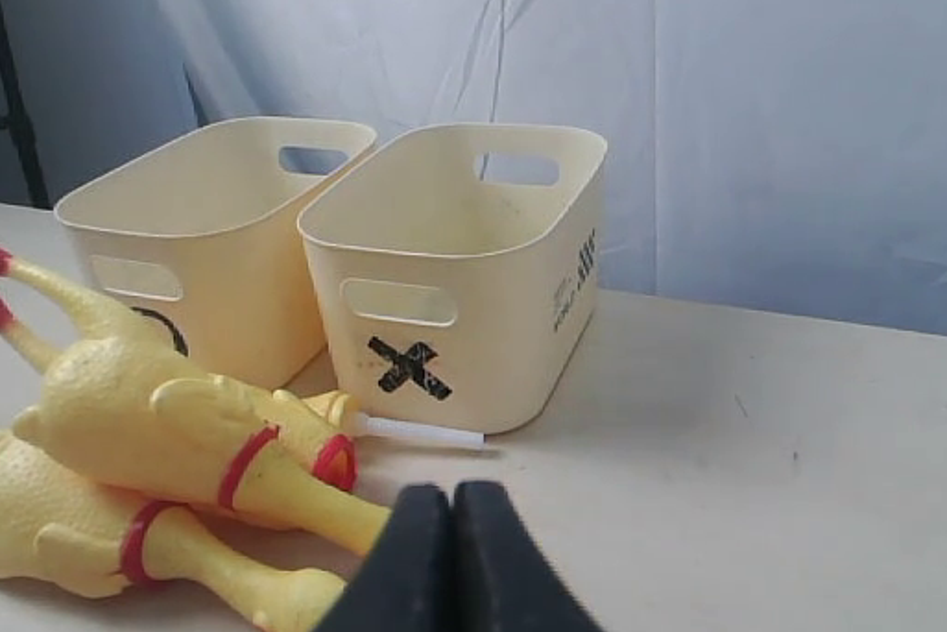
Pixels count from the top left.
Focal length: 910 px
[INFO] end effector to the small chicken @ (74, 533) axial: 32.3 centimeters
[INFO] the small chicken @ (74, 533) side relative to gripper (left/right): left
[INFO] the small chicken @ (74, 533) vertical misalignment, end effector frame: down 21.7 centimeters
